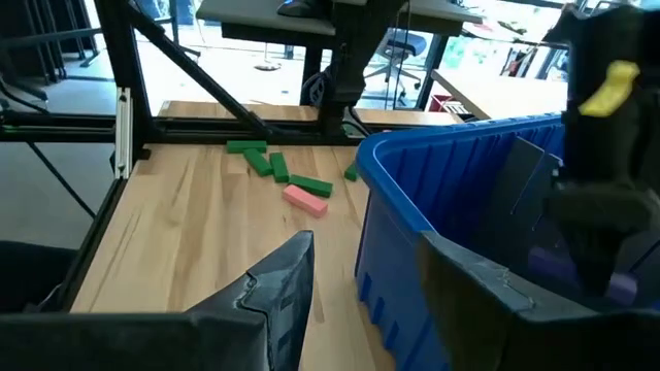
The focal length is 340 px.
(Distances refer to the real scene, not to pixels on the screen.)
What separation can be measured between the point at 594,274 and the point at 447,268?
0.26m

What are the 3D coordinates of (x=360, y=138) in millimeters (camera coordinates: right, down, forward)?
(51, -102, 718)

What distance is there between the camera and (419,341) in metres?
0.30

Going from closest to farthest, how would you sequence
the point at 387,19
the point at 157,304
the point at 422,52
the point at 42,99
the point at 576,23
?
the point at 576,23 < the point at 157,304 < the point at 387,19 < the point at 42,99 < the point at 422,52

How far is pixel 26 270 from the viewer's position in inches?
16.60

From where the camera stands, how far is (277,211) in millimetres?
525

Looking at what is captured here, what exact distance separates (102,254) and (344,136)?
47.1 cm

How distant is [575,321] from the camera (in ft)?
0.15

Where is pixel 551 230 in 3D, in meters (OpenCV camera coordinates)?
(0.257, 0.053, 0.397)

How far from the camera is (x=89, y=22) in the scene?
2.46 meters

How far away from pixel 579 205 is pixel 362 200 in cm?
37.9

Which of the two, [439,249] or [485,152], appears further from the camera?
[485,152]

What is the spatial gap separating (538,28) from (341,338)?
2662mm

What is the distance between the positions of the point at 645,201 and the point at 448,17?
0.90 meters

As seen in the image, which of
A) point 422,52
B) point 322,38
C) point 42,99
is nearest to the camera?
point 322,38

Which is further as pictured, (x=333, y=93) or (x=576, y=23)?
(x=333, y=93)

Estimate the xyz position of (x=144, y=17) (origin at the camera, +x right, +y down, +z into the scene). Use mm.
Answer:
(-289, -255, 497)

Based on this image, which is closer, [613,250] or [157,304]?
[613,250]

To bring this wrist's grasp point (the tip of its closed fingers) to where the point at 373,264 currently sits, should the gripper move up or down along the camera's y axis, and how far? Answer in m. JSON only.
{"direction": "down", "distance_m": 0.065}

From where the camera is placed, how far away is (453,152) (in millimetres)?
378

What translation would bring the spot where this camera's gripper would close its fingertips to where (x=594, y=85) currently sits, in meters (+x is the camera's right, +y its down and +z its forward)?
(0.176, -0.092, 0.129)

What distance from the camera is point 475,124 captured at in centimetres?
38.6

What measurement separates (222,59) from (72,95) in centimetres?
130.3

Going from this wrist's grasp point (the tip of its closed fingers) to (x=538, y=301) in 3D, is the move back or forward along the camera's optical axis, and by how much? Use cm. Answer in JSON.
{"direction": "back", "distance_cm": 4.9}

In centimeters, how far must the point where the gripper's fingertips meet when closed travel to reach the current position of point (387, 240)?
21.3

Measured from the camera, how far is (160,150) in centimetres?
60.3

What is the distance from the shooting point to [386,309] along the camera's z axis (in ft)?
1.17
